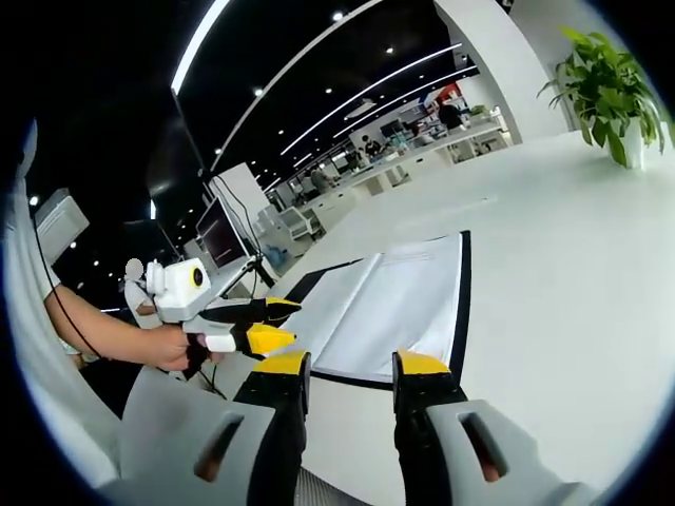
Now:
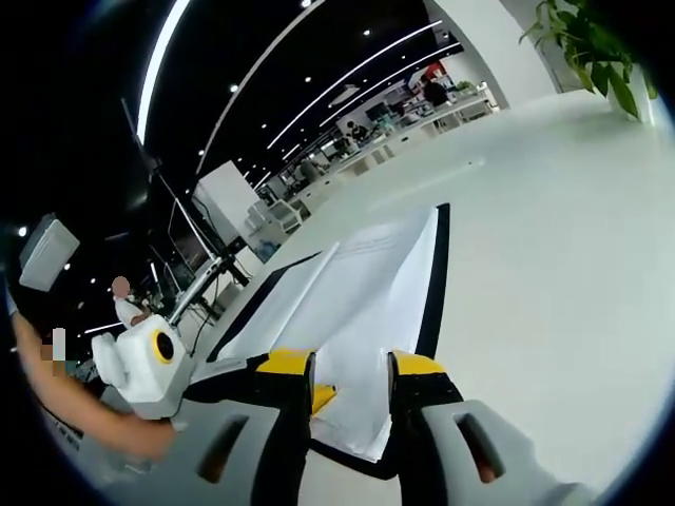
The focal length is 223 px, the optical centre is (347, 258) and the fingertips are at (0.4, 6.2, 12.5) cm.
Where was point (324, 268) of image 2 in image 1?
[370, 274]
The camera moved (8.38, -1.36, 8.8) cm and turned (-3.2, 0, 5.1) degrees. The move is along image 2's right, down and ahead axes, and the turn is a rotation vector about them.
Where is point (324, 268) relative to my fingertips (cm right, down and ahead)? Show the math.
Same point in image 1: (370, 274)
Lens distortion: small
Corrected for the turn = (370, 274) rotated by (3.2, 0, -5.1) degrees = (371, 259)
Disparity in x = 371 − 324 = 47 px
Pixels from centre = 371 − 347 = 24 px
Depth = (focal length × move right − pixels from centre × move ahead) ÷ disparity = (223 × 8.38 − 24 × 8.8) ÷ 47 = (1868.74 − 211.2) ÷ 47 = 1657.54 ÷ 47 = 35.3 cm
Right of the camera = (x − centre x) × depth ÷ focal length = (324 − 347) × 35.3 ÷ 223 = -3.6 cm
Down from the camera = (y − centre y) × depth ÷ focal length = (268 − 258) × 35.3 ÷ 223 = 1.6 cm
From the fingertips = (right, down, depth) − fingertips = (-3.6, 1.6, 35.3) − (0.4, 6.2, 12.5) = (-4.0, -4.6, 22.8) cm
Between the fingers? no
